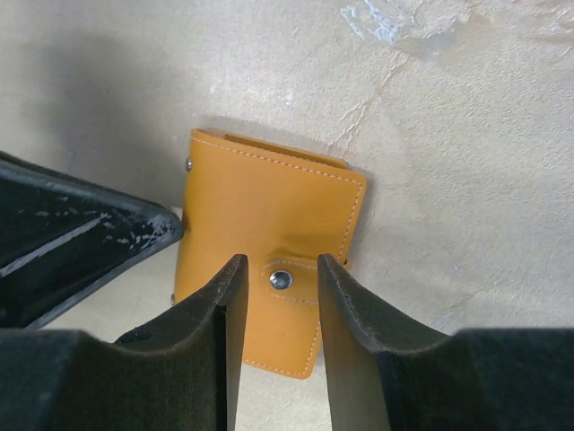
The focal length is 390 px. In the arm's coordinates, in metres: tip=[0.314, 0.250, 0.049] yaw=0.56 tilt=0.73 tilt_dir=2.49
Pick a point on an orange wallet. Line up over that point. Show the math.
Orange wallet: pixel (274, 197)
Where the gripper would land: (296, 246)
Gap right in the picture ≈ -0.009 m
Gap up in the picture ≈ 0.021 m
Picture right, in the arm's axes = (cos(yaw), sin(yaw)) = (cos(0.56), sin(0.56)) = (0.847, 0.531)
Picture up, in the arm's axes = (-sin(yaw), cos(yaw)) = (-0.531, 0.847)
Move = gap right × picture right + gap up × picture up = -0.009 × (0.847, 0.531) + 0.021 × (-0.531, 0.847) = (-0.019, 0.013) m
Goal = tip + move = (0.314, 0.250) + (-0.019, 0.013) = (0.295, 0.263) m
Length of the move = √((-0.019)² + 0.013²) = 0.023 m
Lined up to begin with (within 0.02 m)? 0.023 ≥ 0.02, so no
